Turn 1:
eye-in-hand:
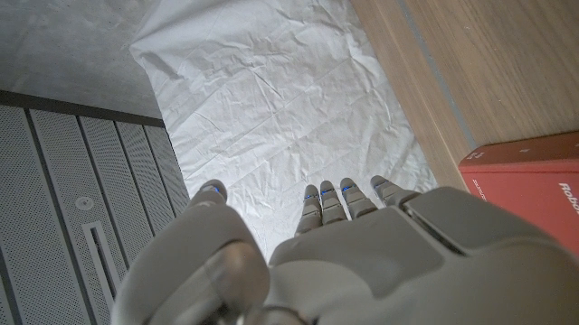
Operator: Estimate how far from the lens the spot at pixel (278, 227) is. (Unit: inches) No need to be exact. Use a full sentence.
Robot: In camera coordinates, the spot at pixel (278, 227) has a depth of 28 inches.
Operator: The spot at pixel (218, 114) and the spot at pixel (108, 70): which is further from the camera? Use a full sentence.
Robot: Of the spot at pixel (218, 114) and the spot at pixel (108, 70), the camera is farther from the spot at pixel (108, 70).
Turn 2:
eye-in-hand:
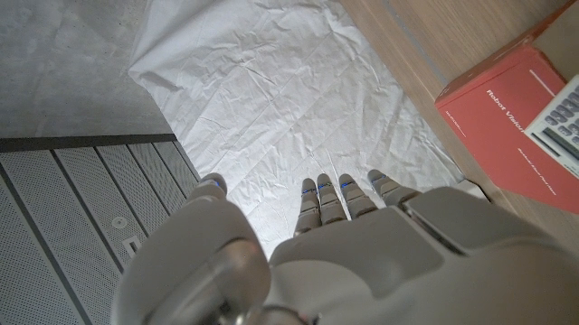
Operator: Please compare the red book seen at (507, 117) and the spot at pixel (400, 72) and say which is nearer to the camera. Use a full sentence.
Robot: In this photo, of the red book seen at (507, 117) and the spot at pixel (400, 72), the one closer to the camera is the red book seen at (507, 117).
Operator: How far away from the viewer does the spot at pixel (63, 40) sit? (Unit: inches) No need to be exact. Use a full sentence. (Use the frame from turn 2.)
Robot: The distance between the camera and the spot at pixel (63, 40) comes out to 34 inches.
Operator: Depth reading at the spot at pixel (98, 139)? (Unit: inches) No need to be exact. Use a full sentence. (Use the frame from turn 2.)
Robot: Looking through the camera, the spot at pixel (98, 139) is about 54 inches away.
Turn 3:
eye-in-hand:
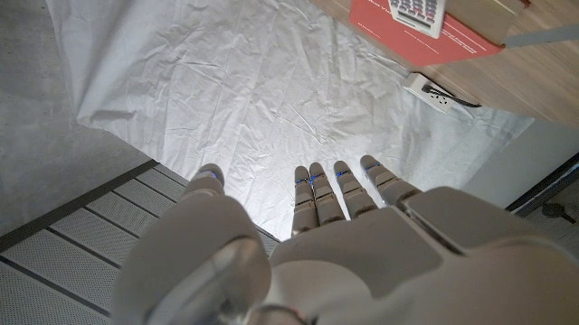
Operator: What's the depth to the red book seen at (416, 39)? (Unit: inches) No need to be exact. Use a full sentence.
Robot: In this image, the depth of the red book seen at (416, 39) is roughly 11 inches.
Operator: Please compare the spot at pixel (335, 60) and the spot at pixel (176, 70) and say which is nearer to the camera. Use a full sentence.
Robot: Of the spot at pixel (335, 60) and the spot at pixel (176, 70), the one in front from the camera's view is the spot at pixel (335, 60).
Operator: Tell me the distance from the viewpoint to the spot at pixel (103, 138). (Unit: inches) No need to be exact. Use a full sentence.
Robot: In camera coordinates, the spot at pixel (103, 138) has a depth of 53 inches.
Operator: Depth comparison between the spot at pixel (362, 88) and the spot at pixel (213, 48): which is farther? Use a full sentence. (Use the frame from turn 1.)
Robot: Measured from the camera, the farther of the spot at pixel (362, 88) and the spot at pixel (213, 48) is the spot at pixel (213, 48).
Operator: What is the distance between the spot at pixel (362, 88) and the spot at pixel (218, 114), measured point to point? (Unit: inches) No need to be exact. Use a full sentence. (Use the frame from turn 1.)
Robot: The distance separating the spot at pixel (362, 88) and the spot at pixel (218, 114) is roughly 21 inches.
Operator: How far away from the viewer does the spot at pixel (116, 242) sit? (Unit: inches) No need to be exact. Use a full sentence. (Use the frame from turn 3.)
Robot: From where the picture was taken, the spot at pixel (116, 242) is about 51 inches away.
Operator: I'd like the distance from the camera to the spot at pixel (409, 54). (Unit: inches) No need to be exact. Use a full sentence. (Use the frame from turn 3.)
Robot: Along the camera's viewing axis, the spot at pixel (409, 54) is 14 inches out.
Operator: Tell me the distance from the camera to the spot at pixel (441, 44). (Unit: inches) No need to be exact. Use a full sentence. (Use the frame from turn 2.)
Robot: From where the picture was taken, the spot at pixel (441, 44) is about 12 inches away.
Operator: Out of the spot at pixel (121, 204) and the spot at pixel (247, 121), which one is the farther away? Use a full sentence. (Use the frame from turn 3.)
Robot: Comparing the spot at pixel (121, 204) with the spot at pixel (247, 121), the object at greater depth is the spot at pixel (121, 204).
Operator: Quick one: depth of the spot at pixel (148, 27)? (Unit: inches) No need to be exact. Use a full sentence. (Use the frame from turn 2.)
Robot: From the lens, the spot at pixel (148, 27) is about 36 inches away.
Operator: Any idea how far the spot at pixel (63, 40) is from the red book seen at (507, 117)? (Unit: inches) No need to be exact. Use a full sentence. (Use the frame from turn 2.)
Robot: The segment joining the spot at pixel (63, 40) and the red book seen at (507, 117) has a length of 57 inches.
